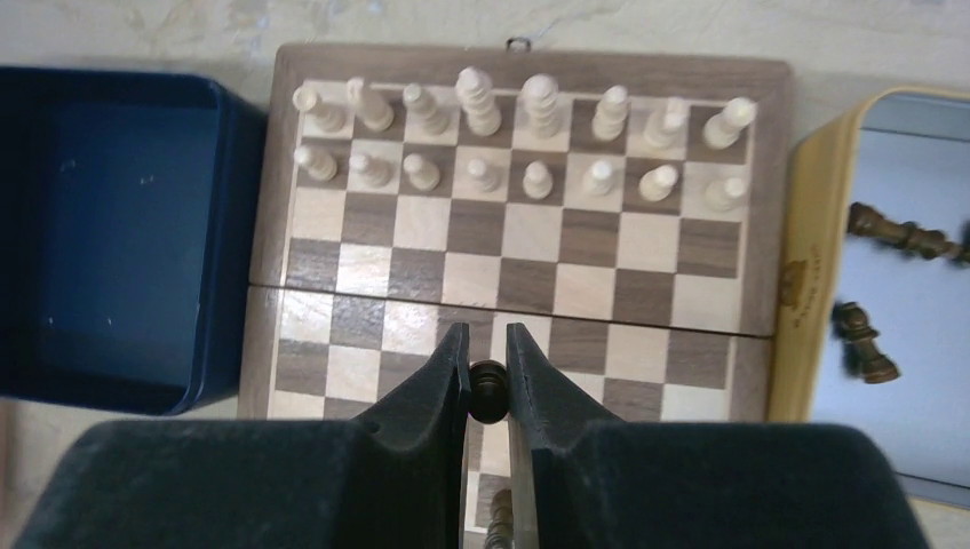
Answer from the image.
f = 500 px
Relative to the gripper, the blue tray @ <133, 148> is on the left.
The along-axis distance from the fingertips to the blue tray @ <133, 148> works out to 0.19 m.
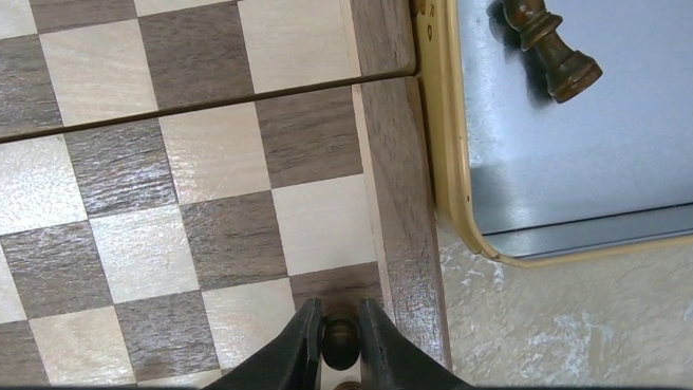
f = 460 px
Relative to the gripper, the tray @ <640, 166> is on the right.
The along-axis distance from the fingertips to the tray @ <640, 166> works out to 0.06 m.
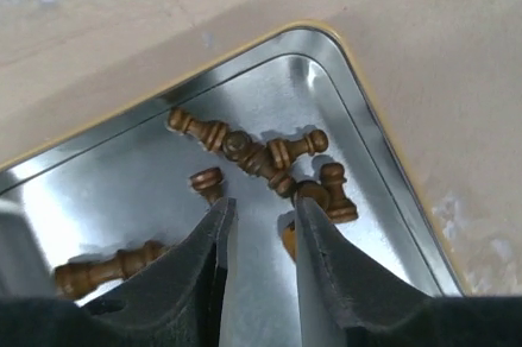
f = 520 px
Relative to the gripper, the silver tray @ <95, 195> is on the left.
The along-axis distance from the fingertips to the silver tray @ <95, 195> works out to 0.06 m.
